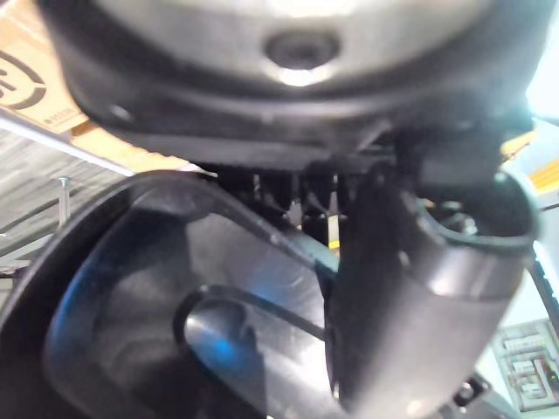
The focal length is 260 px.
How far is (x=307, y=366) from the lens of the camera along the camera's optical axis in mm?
113

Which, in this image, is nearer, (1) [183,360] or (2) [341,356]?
(2) [341,356]

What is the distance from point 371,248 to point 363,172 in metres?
0.021

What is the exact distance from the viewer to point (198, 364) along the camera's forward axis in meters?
0.120

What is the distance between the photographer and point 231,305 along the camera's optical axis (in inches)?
4.42

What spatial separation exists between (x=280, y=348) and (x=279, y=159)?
3.45 inches

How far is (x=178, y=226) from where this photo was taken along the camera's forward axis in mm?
95

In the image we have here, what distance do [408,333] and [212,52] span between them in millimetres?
64

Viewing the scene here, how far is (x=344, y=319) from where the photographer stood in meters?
0.071

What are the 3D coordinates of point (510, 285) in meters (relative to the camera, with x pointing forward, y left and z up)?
(0.046, -0.039, -0.011)

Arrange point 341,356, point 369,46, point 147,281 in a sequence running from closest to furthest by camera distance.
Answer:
point 369,46, point 341,356, point 147,281

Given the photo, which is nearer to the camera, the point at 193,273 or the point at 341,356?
the point at 341,356

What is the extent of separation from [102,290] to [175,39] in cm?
9.1

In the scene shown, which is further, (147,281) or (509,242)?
(147,281)

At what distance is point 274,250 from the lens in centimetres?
9.6

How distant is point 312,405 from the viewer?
117 millimetres

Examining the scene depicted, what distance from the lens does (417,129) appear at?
2.07 inches

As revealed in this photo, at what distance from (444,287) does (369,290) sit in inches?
0.66

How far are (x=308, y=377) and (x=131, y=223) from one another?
9.7 centimetres

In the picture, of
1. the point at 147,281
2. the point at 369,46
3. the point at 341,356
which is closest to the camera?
the point at 369,46

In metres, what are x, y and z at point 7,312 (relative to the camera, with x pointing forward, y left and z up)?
(0.080, 0.090, -0.028)

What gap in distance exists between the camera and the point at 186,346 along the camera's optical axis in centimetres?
12.0

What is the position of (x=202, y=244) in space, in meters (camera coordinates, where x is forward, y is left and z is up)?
(0.103, 0.035, -0.008)
